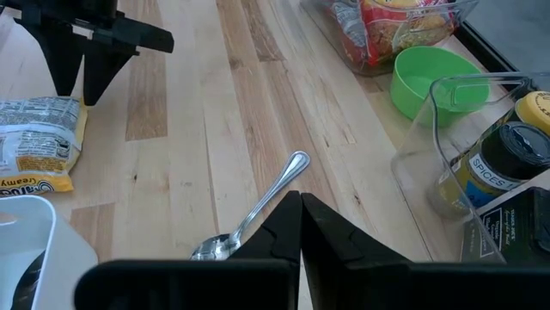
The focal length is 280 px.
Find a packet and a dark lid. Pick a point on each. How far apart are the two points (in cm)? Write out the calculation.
Packet: pixel (43, 121), depth ≈ 26.8 cm
Dark lid: pixel (516, 145), depth ≈ 21.1 cm
Gap in the image plane ≈ 41.0 cm
Depth gap = 26.8 − 21.1 = 5.7 cm
Straight-line distance = √(gap in the image plane² + depth gap²) = √(41.0² + 5.7²) = 41.4 cm
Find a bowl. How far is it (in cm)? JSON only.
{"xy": [426, 64], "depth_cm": 39.9}
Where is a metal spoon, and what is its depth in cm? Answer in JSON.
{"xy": [215, 250], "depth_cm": 23.6}
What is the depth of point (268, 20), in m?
0.473
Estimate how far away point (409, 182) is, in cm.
31.4
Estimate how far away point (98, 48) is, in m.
0.269
